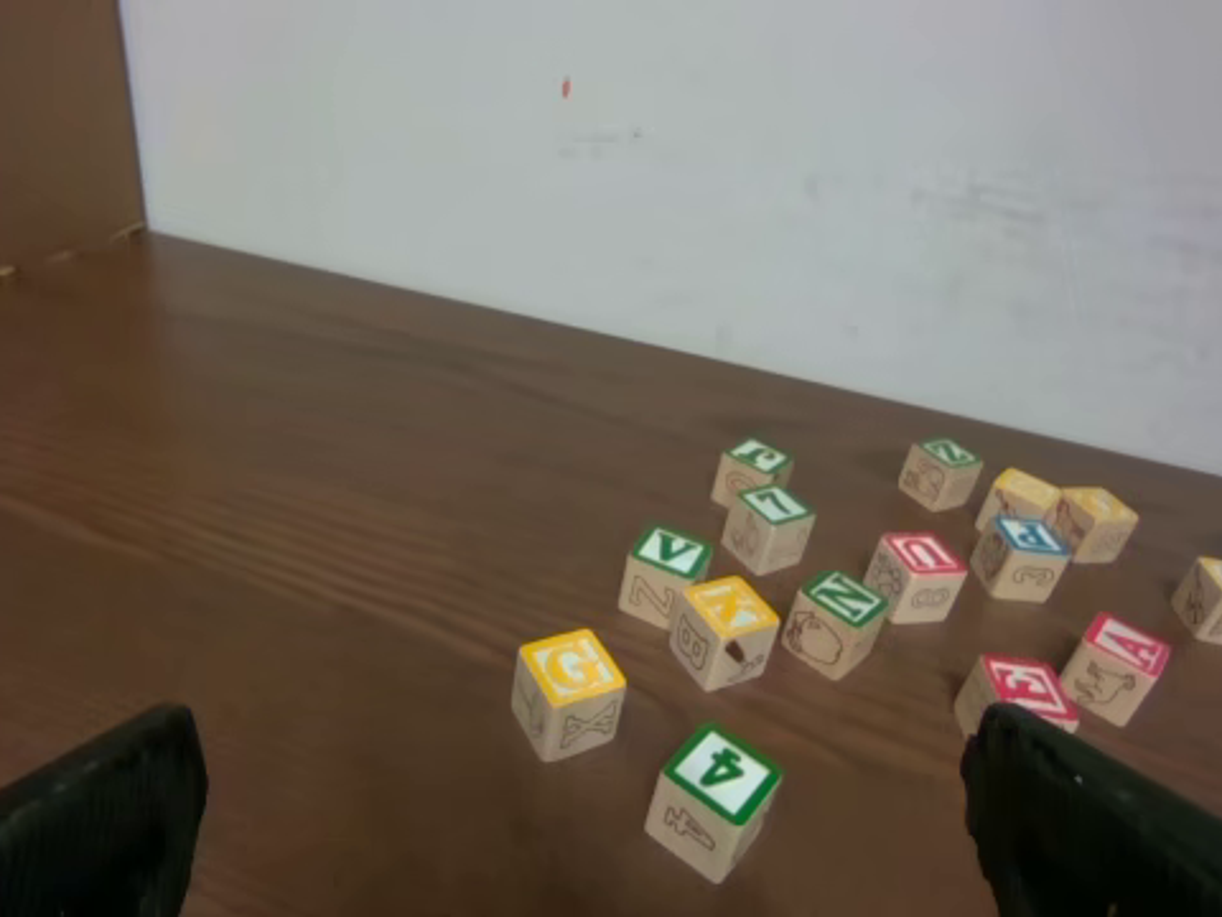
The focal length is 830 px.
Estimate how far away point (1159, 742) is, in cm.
34.1
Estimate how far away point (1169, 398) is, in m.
0.556
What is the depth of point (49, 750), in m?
0.269
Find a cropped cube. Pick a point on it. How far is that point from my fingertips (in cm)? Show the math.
Where the fingertips would meet: at (570, 752), depth ≈ 9.5 cm
Cropped cube: at (836, 620), depth ≈ 33.4 cm
Forward = object depth - fingertip depth = 33.4 - 9.5 = 23.9 cm
Right of the fingertips ≈ 10.5 cm
Down from the fingertips ≈ 3.1 cm
Straight-line distance = √(forward² + right² + down²) = √(23.9² + 10.5² + 3.1²) = 26.3 cm
